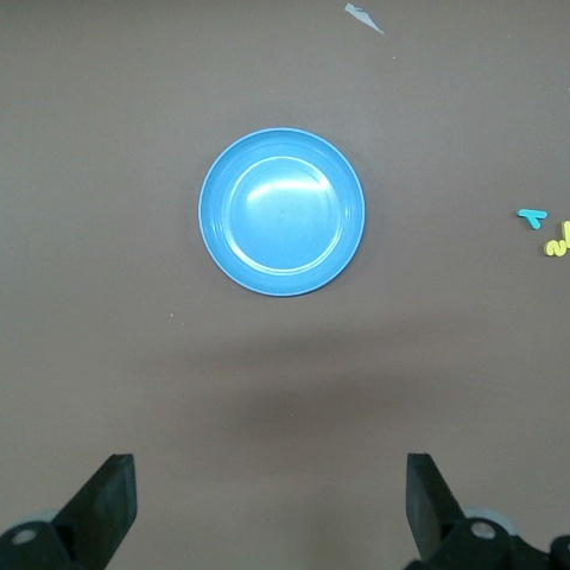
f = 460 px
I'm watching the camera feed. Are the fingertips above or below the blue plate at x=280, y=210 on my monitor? below
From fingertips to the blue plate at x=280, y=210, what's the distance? 42.9 cm
